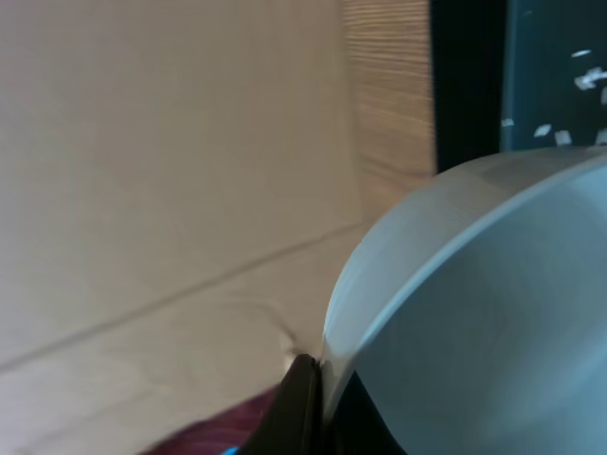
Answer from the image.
the surface at (603, 76) depth (from camera): 15.9 cm
the surface at (215, 129) camera range: 31.4 cm
the surface at (195, 335)–the surface at (142, 56) distance: 23.0 cm
